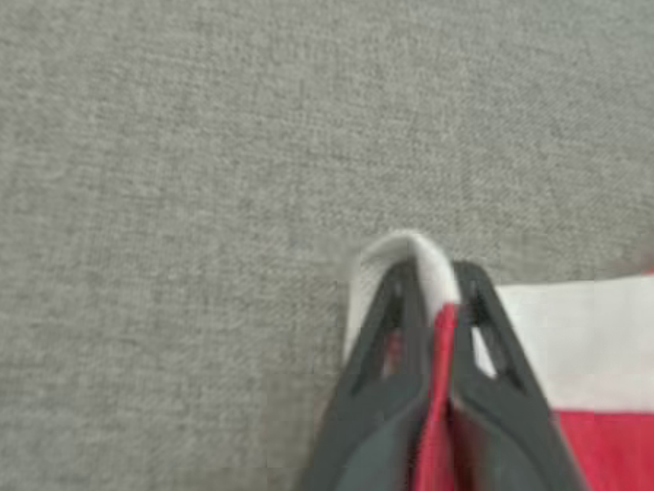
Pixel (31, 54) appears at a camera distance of 5.1 inches.
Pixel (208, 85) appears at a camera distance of 5.3 inches.
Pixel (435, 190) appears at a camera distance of 5.1 inches.
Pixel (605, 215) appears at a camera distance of 5.4 inches.
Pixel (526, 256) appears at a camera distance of 5.0 inches.
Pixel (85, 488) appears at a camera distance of 3.7 inches.
